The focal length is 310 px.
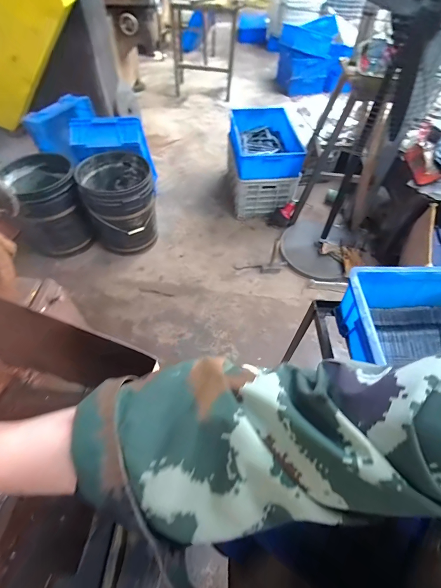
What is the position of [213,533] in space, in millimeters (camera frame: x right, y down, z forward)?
(-5, 158, 202)

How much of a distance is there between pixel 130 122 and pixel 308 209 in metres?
1.180

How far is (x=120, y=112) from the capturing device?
8.022ft

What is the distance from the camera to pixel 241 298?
1586mm

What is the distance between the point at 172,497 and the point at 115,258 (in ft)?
5.662

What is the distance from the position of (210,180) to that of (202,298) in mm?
1037

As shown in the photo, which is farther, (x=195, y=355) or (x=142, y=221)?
(x=142, y=221)

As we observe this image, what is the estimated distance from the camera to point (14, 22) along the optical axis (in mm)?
1735

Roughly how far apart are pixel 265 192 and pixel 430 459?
1.812m

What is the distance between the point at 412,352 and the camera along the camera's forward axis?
2.181ft

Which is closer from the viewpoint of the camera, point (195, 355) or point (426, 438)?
point (426, 438)

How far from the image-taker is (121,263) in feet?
5.809

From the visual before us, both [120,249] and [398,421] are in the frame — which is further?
[120,249]

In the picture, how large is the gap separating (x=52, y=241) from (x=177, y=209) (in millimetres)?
804

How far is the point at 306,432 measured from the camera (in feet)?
0.574

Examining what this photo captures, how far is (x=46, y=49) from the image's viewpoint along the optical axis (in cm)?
188.8

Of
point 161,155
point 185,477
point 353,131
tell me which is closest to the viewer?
point 185,477

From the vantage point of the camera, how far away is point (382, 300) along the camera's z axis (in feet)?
2.304

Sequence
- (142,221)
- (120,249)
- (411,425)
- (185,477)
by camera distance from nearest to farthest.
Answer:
1. (411,425)
2. (185,477)
3. (142,221)
4. (120,249)

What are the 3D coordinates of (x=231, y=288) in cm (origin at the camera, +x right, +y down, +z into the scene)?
(5.7, -2.8, 162.3)

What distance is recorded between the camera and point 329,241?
68.41 inches

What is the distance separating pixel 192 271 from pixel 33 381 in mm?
1161

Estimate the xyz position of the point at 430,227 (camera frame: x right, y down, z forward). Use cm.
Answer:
(96.8, -30.9, 140.7)
